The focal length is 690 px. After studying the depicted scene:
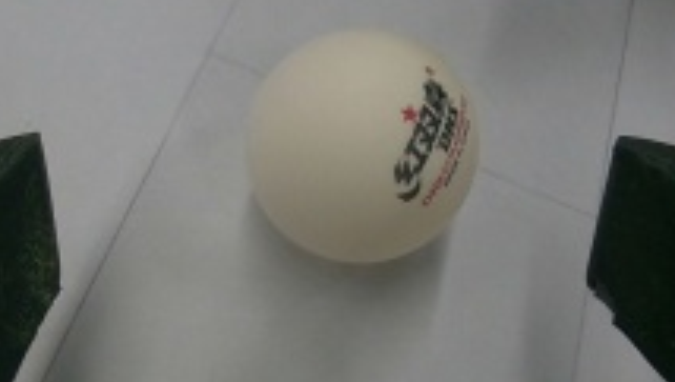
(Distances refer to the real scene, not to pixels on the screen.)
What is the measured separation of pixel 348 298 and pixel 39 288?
5.8 cm

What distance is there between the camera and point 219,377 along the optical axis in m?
0.117

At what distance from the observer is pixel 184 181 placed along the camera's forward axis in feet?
0.432

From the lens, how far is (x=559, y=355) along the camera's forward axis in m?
0.137

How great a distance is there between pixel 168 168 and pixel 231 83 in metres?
0.025

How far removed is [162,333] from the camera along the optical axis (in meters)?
0.117

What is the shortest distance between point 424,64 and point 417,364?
0.056 meters

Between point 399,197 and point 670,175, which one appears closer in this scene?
point 670,175

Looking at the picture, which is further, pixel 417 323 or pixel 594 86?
pixel 594 86

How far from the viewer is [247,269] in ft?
0.418

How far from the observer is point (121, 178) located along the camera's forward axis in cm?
12.8

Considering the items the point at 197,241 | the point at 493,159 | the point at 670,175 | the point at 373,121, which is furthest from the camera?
the point at 493,159

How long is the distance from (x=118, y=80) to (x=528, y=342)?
9.8 cm

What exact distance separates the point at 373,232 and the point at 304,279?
0.088ft

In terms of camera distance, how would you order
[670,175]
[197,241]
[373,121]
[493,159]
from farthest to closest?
[493,159], [197,241], [373,121], [670,175]

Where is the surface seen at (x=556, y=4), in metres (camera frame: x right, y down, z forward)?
(0.055, -0.047, 0.183)

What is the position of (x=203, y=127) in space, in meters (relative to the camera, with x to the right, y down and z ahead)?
(-0.027, -0.013, 0.138)

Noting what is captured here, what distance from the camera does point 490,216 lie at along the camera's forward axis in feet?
0.485

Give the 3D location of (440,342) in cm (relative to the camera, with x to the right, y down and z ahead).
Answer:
(1.9, 2.9, 13.1)

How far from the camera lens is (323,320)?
12.7 centimetres

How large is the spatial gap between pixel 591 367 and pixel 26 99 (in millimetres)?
123

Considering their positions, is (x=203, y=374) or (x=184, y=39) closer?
(x=203, y=374)

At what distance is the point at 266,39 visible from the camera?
15.3 cm
